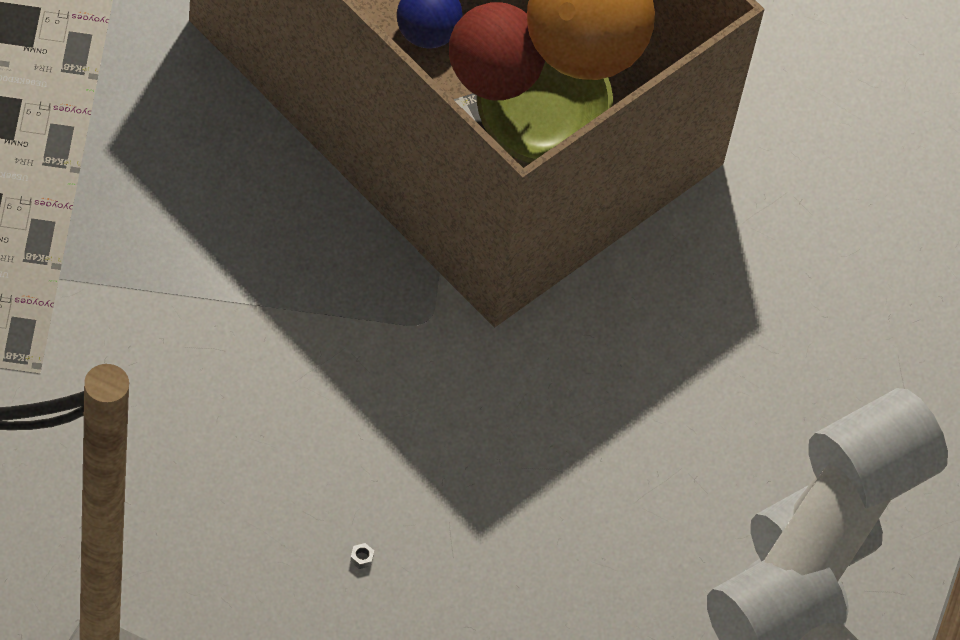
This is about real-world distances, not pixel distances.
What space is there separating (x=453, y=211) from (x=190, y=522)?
25.0 centimetres

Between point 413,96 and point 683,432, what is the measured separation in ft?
0.890

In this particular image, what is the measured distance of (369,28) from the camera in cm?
236.2

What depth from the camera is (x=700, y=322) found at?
247.5 centimetres

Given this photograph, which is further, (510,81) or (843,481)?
(510,81)

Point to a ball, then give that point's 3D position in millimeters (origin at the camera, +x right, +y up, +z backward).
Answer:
[428,21], at (-33, 192, -2529)

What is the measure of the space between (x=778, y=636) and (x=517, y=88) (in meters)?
0.471

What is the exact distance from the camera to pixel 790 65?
258.7cm

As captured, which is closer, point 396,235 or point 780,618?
point 780,618

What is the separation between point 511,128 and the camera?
8.176ft

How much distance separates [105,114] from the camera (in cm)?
251.4

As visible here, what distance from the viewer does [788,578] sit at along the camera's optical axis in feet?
6.947

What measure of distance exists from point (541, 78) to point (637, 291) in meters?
0.150

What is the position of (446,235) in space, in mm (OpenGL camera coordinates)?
(-21, 52, -2438)

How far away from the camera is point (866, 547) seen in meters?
2.257

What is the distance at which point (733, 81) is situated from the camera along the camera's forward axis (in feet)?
8.026

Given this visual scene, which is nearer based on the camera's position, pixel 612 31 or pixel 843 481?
pixel 843 481

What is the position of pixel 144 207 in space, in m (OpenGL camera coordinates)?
(-0.212, 0.071, -2.480)
